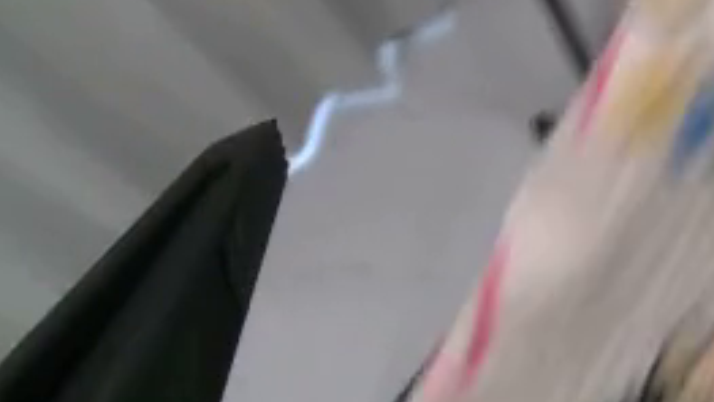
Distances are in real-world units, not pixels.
the point at (x=500, y=180) / the point at (x=354, y=205) distance: 0.26 m.
the point at (x=500, y=180) observed depth: 1.40 m.
camera-to-point at (x=308, y=161) distance: 1.63 m.
the point at (x=416, y=164) observed depth: 1.50 m.
the point at (x=403, y=71) depth value: 1.64 m.
